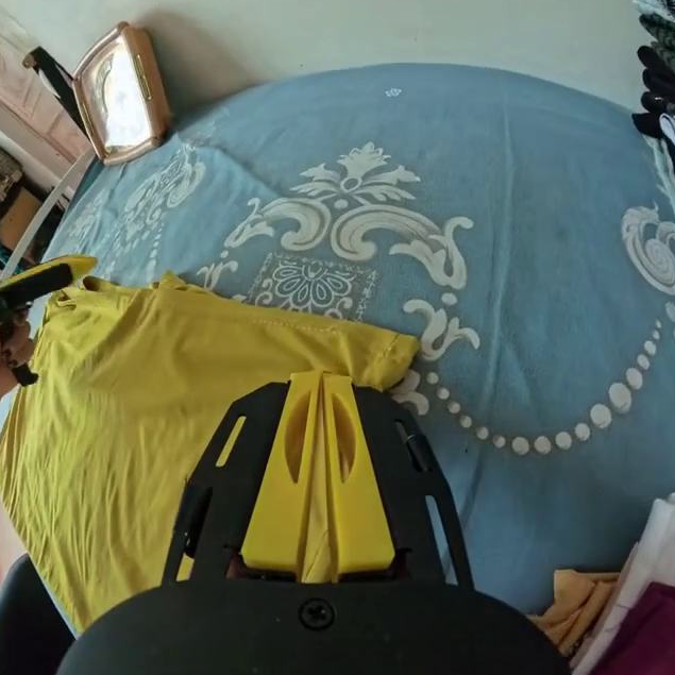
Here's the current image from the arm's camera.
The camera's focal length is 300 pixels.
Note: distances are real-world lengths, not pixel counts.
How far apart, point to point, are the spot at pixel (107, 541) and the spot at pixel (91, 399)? 17.4 cm
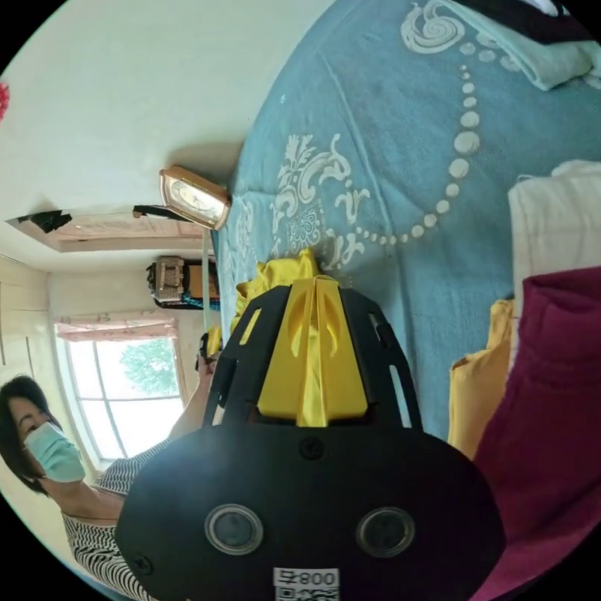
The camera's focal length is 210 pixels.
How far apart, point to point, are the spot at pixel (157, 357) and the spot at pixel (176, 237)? 215.2 cm
